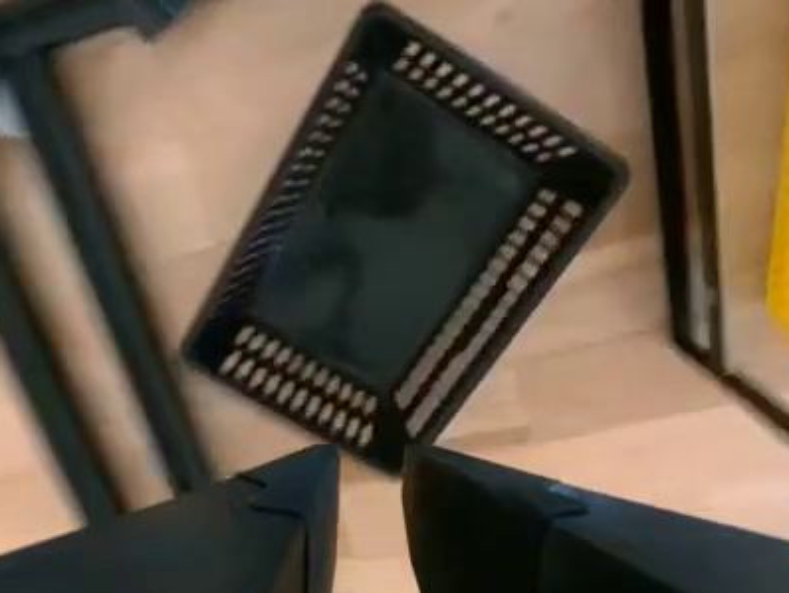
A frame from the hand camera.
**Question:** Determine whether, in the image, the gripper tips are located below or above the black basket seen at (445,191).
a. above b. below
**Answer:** b

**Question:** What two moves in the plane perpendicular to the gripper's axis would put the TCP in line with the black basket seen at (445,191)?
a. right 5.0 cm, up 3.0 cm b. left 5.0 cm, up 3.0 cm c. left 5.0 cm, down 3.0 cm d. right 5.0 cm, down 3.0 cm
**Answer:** a

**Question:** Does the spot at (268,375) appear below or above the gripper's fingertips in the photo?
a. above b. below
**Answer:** a

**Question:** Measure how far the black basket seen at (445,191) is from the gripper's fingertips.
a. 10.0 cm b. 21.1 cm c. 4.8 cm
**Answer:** b

